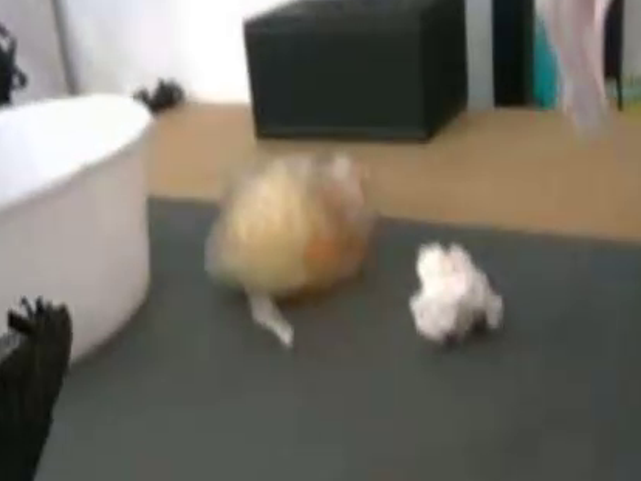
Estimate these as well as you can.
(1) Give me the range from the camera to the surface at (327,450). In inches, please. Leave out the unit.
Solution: 13.8
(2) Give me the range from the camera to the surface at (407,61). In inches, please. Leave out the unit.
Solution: 28.8
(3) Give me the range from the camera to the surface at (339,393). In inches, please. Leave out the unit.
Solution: 15.2
